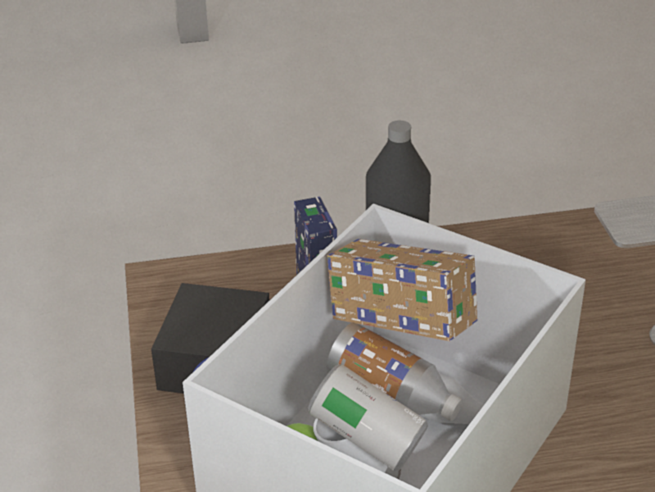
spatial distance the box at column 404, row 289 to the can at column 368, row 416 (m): 0.2
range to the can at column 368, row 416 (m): 1.3
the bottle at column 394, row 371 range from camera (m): 1.4
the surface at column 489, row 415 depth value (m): 1.3
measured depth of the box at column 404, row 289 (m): 1.4
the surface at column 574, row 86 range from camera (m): 3.5
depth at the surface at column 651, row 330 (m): 1.7
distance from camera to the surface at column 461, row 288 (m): 1.4
